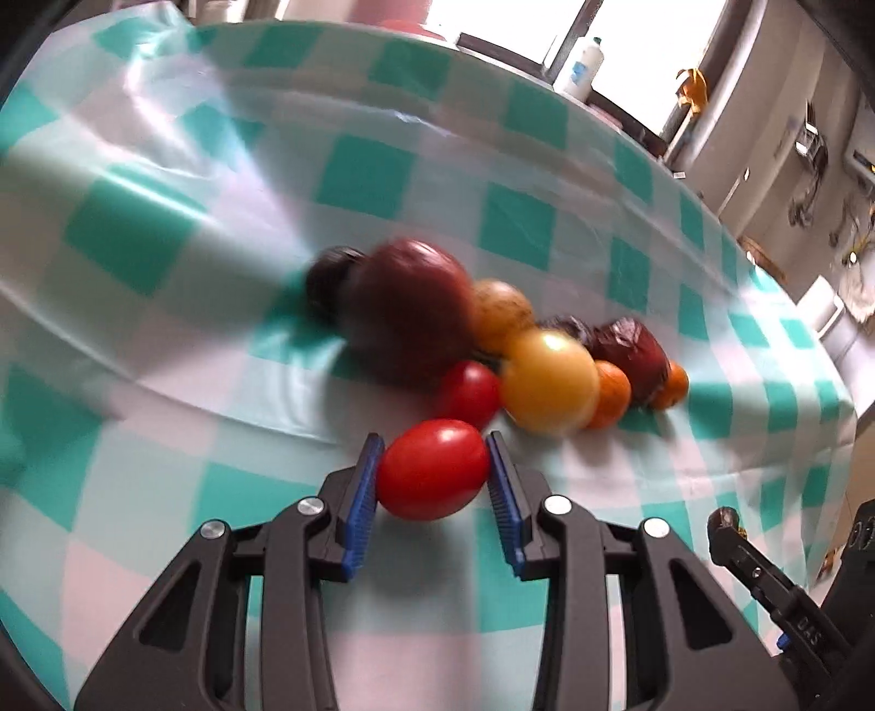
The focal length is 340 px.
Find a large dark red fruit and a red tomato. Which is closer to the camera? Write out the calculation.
Large dark red fruit: pixel (405, 312), depth ≈ 12.8 cm
Red tomato: pixel (432, 470), depth ≈ 9.9 cm
Comparison: 9.9 < 12.8
Closer: red tomato
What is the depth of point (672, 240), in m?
0.271
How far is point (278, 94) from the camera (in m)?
0.170
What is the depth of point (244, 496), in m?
0.104
